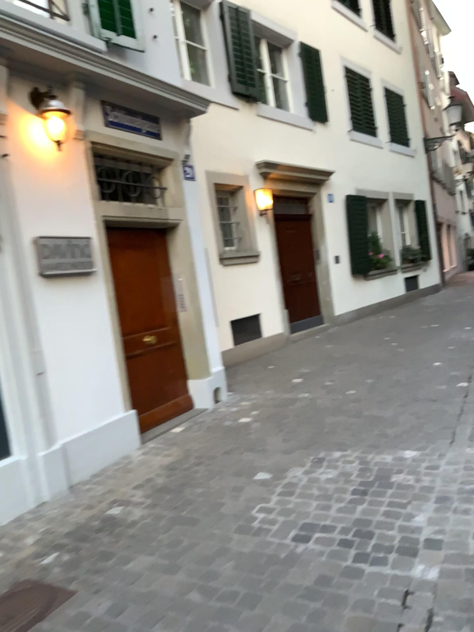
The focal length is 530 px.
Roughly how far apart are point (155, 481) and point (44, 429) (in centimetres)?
84

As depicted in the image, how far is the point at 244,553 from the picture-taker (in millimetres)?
2549

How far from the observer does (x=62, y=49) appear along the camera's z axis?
12.1 feet

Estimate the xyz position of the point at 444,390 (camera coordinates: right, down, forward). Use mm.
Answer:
(1903, 739, 4824)

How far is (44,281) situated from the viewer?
12.1ft

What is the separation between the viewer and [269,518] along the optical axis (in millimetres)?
2859

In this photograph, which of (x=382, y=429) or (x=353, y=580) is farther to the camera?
(x=382, y=429)

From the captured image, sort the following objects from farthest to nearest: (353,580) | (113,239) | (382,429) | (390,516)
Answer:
1. (113,239)
2. (382,429)
3. (390,516)
4. (353,580)

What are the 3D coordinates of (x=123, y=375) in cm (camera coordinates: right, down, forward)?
(-96, 57, 453)

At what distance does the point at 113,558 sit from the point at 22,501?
3.54 feet

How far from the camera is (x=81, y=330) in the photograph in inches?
157

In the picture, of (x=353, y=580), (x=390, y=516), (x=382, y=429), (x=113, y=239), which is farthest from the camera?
(x=113, y=239)

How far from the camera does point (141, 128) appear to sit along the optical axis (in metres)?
4.76

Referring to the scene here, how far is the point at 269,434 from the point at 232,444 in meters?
0.33

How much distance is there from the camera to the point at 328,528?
106 inches

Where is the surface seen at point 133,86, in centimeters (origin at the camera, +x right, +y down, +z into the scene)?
(-85, -183, 436)

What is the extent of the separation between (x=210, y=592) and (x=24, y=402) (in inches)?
74.1

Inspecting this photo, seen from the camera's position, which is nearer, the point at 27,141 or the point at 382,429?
the point at 27,141

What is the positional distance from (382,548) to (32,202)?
120 inches

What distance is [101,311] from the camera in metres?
4.22

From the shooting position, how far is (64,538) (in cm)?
294

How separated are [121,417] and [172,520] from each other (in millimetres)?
1455
